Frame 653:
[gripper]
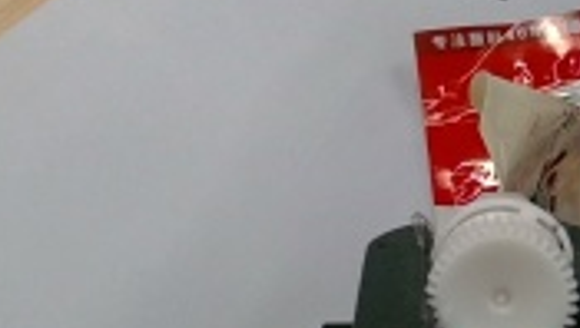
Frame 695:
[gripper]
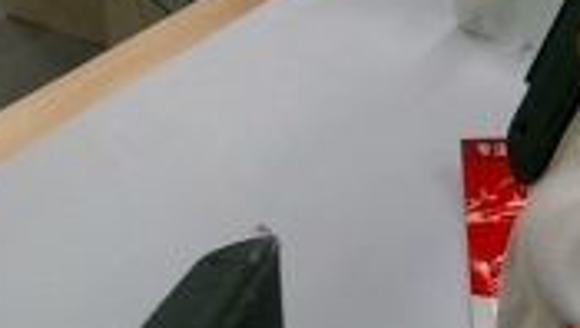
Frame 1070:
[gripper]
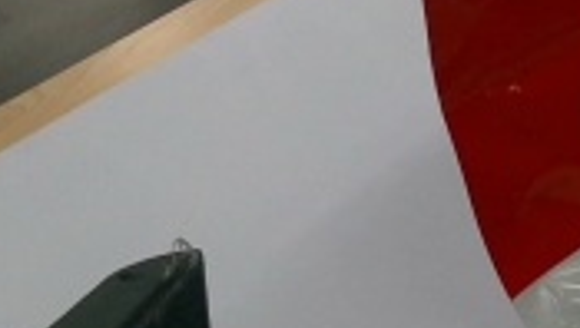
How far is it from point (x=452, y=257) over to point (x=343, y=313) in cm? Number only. 5.0
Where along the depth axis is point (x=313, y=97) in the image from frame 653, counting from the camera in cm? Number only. 37.1
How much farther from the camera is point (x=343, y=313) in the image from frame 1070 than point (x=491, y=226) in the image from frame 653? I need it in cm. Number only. 18.6
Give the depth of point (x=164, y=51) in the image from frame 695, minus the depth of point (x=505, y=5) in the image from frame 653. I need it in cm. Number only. 20.6
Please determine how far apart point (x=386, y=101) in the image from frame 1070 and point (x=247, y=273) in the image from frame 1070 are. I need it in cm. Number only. 12.6
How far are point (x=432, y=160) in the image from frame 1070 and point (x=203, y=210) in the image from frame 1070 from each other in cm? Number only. 10.8
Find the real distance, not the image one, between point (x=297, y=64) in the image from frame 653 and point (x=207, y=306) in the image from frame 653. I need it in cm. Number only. 15.3
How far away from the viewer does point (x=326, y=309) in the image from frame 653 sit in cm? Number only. 27.8
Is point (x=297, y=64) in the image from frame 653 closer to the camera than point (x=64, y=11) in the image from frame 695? yes
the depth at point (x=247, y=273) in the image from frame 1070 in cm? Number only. 30.5
